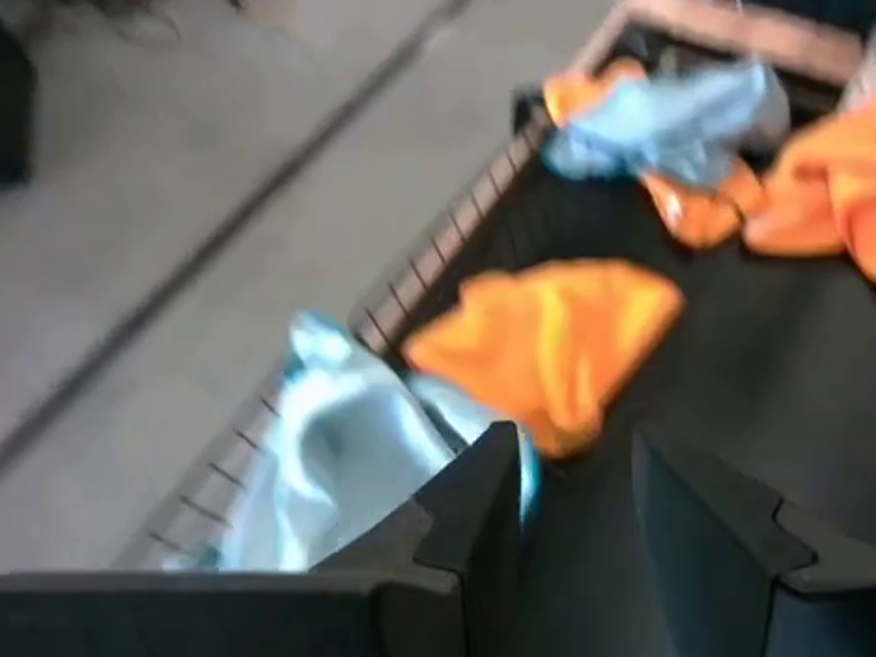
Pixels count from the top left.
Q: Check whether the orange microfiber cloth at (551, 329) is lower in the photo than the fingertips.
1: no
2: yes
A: 1
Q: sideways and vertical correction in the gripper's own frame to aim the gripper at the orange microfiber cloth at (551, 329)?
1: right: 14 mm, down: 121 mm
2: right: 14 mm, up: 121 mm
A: 1
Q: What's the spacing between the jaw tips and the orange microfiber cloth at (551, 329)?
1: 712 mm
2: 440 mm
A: 2
